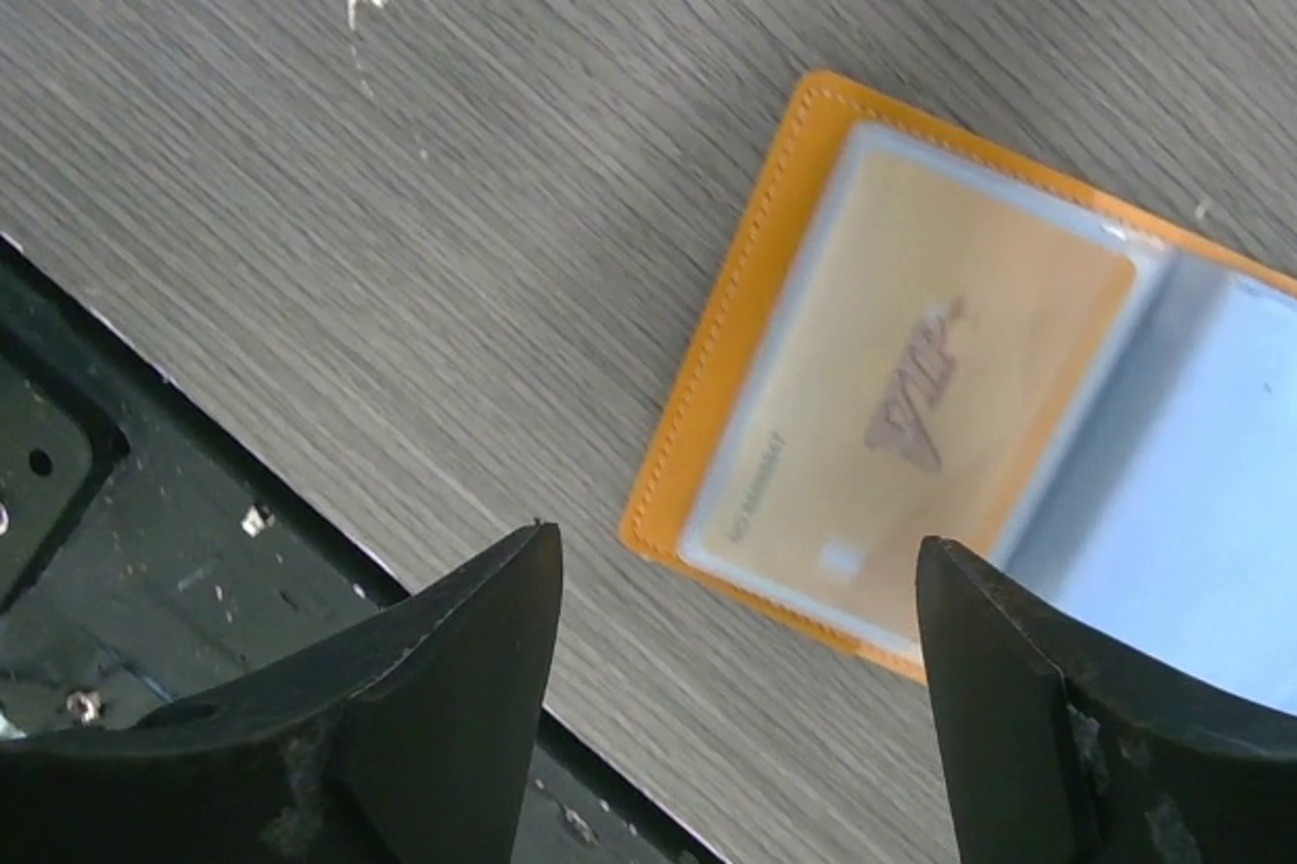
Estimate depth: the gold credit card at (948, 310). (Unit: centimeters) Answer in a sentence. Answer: The gold credit card at (948, 310) is at a depth of 16.9 cm.
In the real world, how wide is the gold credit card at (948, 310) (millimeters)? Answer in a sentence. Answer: The breadth of the gold credit card at (948, 310) is about 57 mm.
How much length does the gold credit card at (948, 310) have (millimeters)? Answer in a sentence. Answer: The physical length of the gold credit card at (948, 310) comes to roughly 92 mm.
